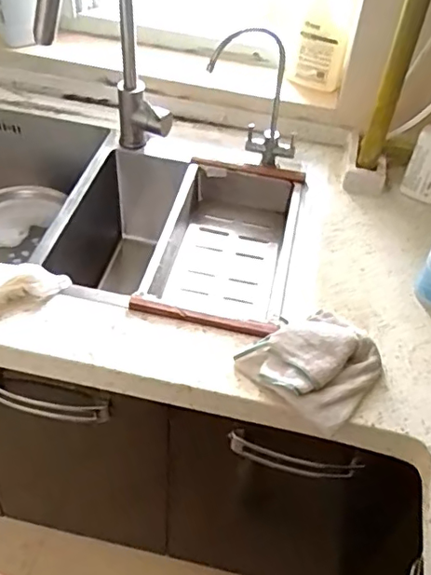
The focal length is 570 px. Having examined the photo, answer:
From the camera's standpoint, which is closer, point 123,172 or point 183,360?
point 183,360

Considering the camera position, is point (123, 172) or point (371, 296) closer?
point (371, 296)

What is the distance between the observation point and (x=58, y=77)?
1.086 meters

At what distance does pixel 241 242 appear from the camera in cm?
97.1

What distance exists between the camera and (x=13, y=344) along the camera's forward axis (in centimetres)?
73.1

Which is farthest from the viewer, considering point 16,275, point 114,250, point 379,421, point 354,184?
point 114,250

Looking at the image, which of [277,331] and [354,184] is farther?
[354,184]

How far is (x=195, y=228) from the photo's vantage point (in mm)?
1002

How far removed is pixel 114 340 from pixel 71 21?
717mm

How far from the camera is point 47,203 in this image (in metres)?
1.111

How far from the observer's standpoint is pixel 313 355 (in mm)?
705

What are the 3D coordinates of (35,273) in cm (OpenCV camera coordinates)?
(-24.1, -1.9, 77.3)

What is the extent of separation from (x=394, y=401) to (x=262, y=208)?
0.443m

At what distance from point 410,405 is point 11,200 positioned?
0.819 m

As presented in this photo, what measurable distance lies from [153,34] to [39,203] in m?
0.402

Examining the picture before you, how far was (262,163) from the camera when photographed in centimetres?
99.4

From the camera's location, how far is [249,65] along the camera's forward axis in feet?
3.642

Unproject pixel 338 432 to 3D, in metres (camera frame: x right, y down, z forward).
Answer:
(0.147, 0.173, 0.686)

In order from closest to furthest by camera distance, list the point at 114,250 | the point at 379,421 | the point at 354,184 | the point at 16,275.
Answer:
the point at 379,421 → the point at 16,275 → the point at 354,184 → the point at 114,250

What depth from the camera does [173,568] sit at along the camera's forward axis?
1.274 metres

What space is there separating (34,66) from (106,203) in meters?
0.296

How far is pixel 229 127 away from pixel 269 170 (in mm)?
148

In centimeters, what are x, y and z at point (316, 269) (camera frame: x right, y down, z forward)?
(15.1, -2.7, 84.4)
